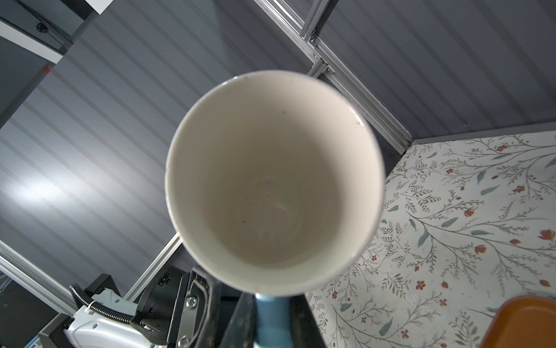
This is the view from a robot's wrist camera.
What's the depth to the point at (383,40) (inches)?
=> 20.6 inches
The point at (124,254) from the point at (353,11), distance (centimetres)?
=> 88.1 centimetres
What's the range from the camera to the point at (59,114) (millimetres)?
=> 610 millimetres
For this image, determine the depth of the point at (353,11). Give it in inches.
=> 20.5 inches
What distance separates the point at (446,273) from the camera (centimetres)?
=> 36.8 centimetres
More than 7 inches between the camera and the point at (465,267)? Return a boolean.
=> true
